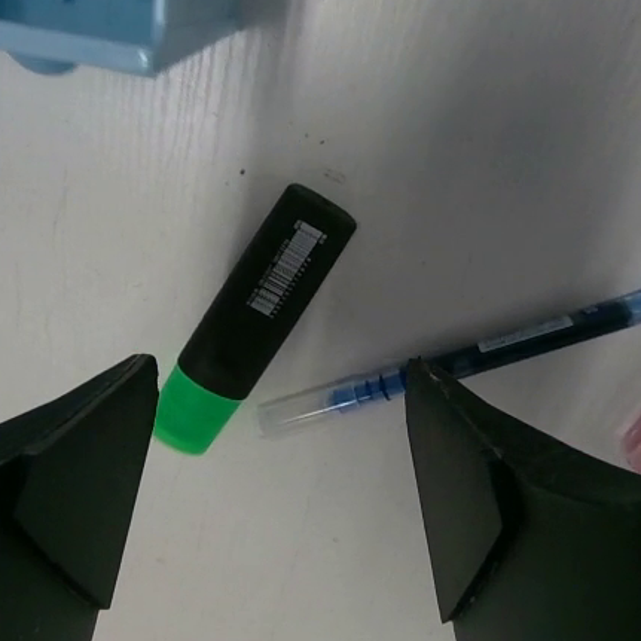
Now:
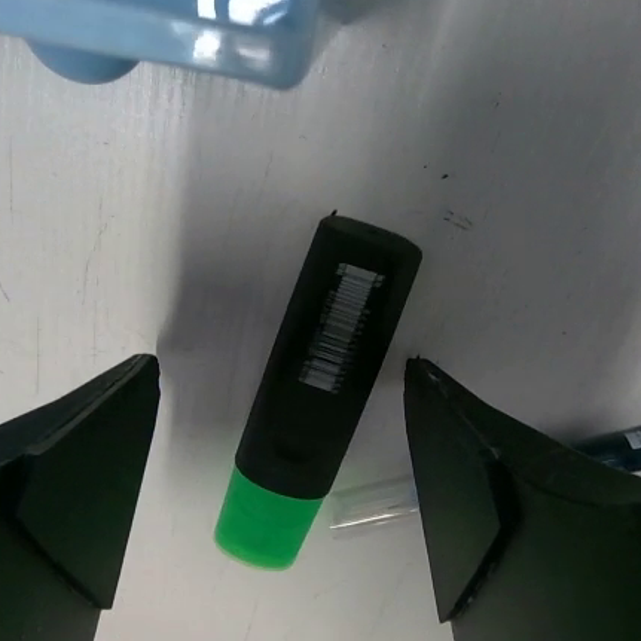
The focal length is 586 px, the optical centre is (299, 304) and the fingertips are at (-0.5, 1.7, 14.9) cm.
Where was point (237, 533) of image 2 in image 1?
[167, 421]
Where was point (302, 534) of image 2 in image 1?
[220, 426]
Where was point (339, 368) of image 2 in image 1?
[279, 298]
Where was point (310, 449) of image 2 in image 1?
[243, 359]
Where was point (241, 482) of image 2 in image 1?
[180, 379]
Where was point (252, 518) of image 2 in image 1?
[182, 410]
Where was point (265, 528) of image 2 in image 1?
[192, 419]
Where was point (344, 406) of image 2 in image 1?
[276, 328]
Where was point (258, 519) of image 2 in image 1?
[187, 411]
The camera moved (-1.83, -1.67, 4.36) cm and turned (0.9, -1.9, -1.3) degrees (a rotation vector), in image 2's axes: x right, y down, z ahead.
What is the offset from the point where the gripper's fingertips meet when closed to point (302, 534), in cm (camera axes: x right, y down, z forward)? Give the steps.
Match in image 1: (220, 426)
Lens distortion: small
Corrected for the turn = (220, 426) rotated by (-0.9, 1.9, 1.3) degrees = (237, 434)
Parallax in y = 434 - 534 = -100 px
Pixels from centre = 434 - 304 = 130 px
Depth = (focal length * move down - pixels from centre * move ahead) / parallax = (586 * (-1.67) - 130 * 4.36) / (-100) = (-978.62 - 566.8) / (-100) = -1545.42 / (-100) = 15.5 cm
Right of the camera = (x - centre x) * depth / focal length = (302 - 299) * 15.5 / 586 = 0.1 cm
Down from the camera = (y - centre y) * depth / focal length = (534 - 304) * 15.5 / 586 = 6.1 cm
From the fingertips = (right, down, depth) - fingertips = (0.1, 6.1, 15.5) - (-0.5, 1.7, 14.9) = (0.6, 4.4, 0.6) cm
Would the fingertips close on that exact spot? no
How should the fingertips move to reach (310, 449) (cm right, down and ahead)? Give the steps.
Match in image 1: (243, 359)
Lens distortion: small
Corrected for the turn = (243, 359) rotated by (-0.9, 1.9, 1.3) degrees = (261, 367)
Parallax in y = 367 - 449 = -82 px
Pixels from centre = 367 - 304 = 63 px
Depth = (focal length * move down - pixels from centre * move ahead) / parallax = (586 * (-1.67) - 63 * 4.36) / (-82) = (-978.62 - 274.68) / (-82) = -1253.3 / (-82) = 15.3 cm
Right of the camera = (x - centre x) * depth / focal length = (310 - 299) * 15.3 / 586 = 0.3 cm
Down from the camera = (y - centre y) * depth / focal length = (449 - 304) * 15.3 / 586 = 3.8 cm
From the fingertips = (right, down, depth) - fingertips = (0.3, 3.8, 15.3) - (-0.5, 1.7, 14.9) = (0.8, 2.1, 0.4) cm
Would the fingertips close on that exact spot? maybe
